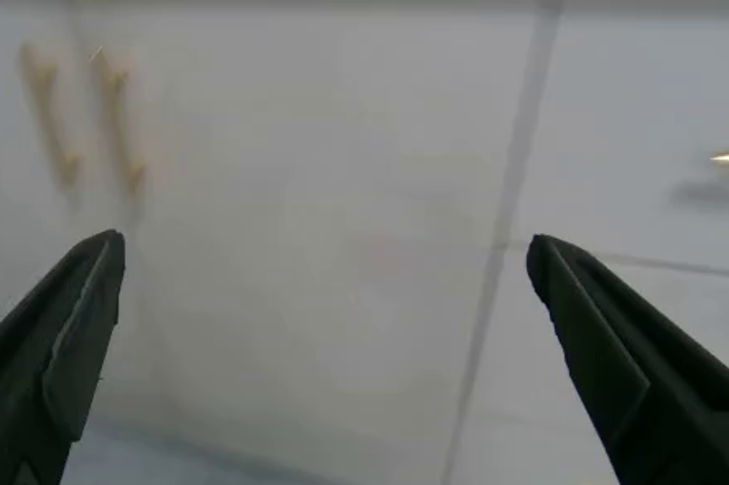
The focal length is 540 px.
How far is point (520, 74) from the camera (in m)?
0.413
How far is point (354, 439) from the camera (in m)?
0.777
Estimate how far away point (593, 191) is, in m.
0.454
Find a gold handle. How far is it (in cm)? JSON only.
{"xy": [38, 71], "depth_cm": 52.4}
